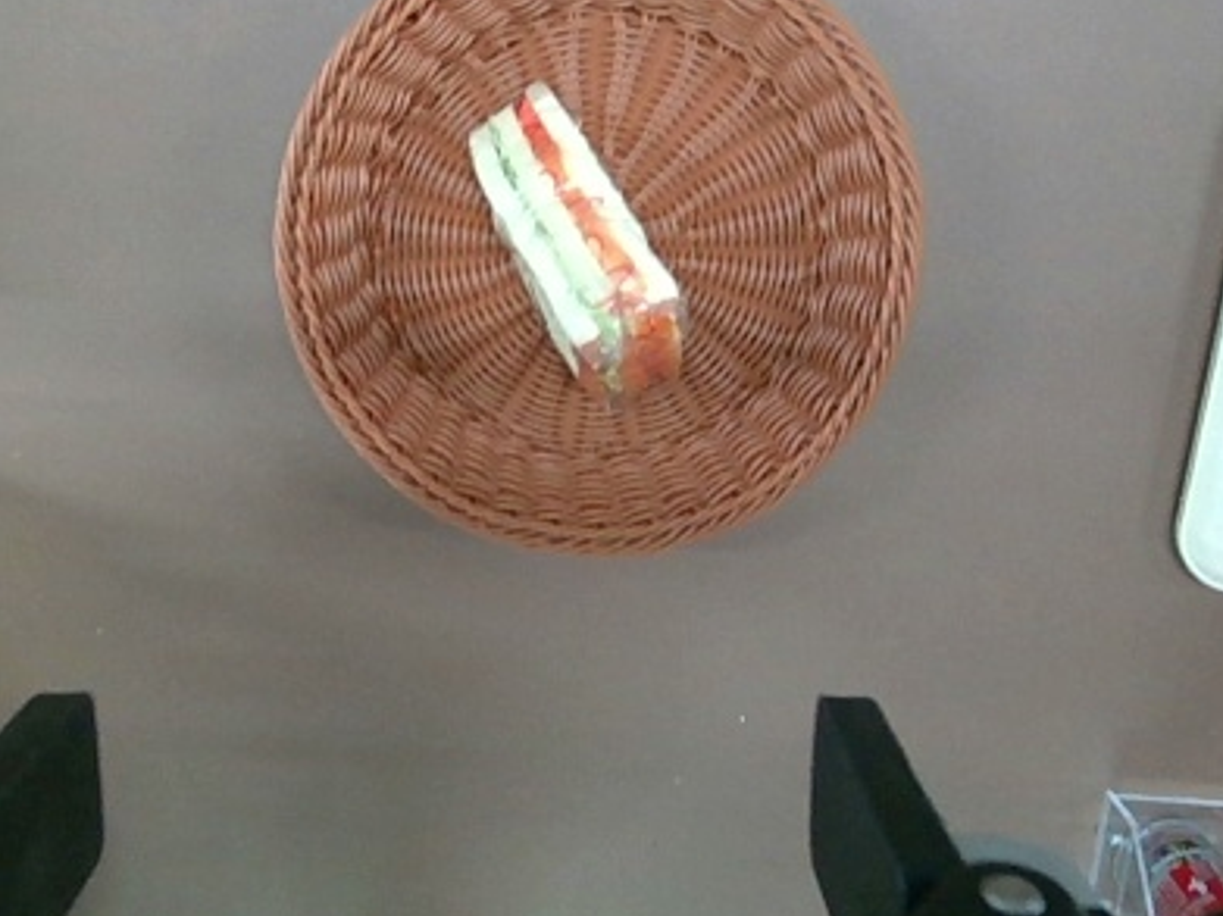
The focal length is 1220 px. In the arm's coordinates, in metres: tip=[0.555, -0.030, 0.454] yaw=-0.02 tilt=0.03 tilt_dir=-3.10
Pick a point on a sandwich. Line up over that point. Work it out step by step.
Sandwich: pixel (577, 236)
Going straight down, the gripper lands at: (547, 312)
Gap right in the image ≈ 0.012 m
Gap up in the image ≈ 0.030 m
Image right, in the arm's axes = (cos(yaw), sin(yaw)) = (cos(-0.02), sin(-0.02)) = (1.000, -0.020)
Image up, in the arm's axes = (-sin(yaw), cos(yaw)) = (0.020, 1.000)
Move = gap right × image right + gap up × image up = 0.012 × (1.000, -0.020) + 0.030 × (0.020, 1.000) = (0.013, 0.030) m
New position = tip + move = (0.555, -0.030) + (0.013, 0.030) = (0.568, 0.000) m
Length of the move = √(0.013² + 0.030²) = 0.033 m
Lined up before moving (within 0.02 m)? 0.033 ≥ 0.02, so no
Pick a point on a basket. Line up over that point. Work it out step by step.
Basket: pixel (395, 373)
Going straight down, the gripper lands at: (547, 312)
Gap right in the image ≈ -0.078 m
Gap up in the image ≈ -0.044 m
Image right, in the arm's axes = (cos(yaw), sin(yaw)) = (cos(-0.02), sin(-0.02)) = (1.000, -0.020)
Image up, in the arm's axes = (-sin(yaw), cos(yaw)) = (0.020, 1.000)
Move = gap right × image right + gap up × image up = -0.078 × (1.000, -0.020) + (-0.044) × (0.020, 1.000) = (-0.079, -0.042) m
New position = tip + move = (0.555, -0.030) + (-0.079, -0.042) = (0.476, -0.072) m
Length of the move = √((-0.079)² + (-0.042)²) = 0.089 m
Lined up before moving (within 0.02 m)? 0.089 ≥ 0.02, so no
